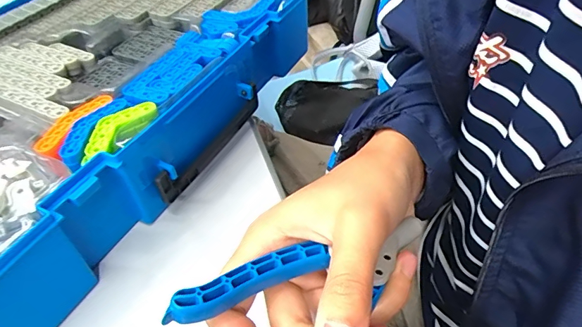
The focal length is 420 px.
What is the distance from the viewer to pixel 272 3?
0.37 m

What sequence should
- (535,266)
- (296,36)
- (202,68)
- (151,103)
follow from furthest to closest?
(296,36) > (202,68) > (151,103) > (535,266)

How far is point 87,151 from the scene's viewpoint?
0.822 ft

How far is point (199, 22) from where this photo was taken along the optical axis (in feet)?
1.17

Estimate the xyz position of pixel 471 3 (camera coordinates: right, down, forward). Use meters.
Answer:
(0.092, -0.082, 0.215)

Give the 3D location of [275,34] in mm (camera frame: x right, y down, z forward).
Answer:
(-14, -113, 367)

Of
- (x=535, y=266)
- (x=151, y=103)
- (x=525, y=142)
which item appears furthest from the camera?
(x=151, y=103)

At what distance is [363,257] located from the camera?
0.17 metres

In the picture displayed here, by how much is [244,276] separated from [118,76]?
0.22 metres

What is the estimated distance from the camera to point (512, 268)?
24.2cm

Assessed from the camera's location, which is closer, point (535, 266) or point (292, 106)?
point (535, 266)

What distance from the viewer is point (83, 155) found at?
0.829 feet

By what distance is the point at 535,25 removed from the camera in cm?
19.9

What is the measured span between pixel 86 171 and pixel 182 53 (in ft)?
0.42

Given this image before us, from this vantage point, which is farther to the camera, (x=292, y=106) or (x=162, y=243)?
(x=292, y=106)

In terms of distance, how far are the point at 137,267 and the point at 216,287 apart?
117 mm

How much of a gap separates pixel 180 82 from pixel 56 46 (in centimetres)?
13.1

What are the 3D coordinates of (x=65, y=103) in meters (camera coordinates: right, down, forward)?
(-0.155, -0.041, 0.288)

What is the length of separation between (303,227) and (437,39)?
130 mm

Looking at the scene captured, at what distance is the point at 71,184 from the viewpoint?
0.759 ft

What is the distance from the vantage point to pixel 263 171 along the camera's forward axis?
1.064 ft

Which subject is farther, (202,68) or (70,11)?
(70,11)
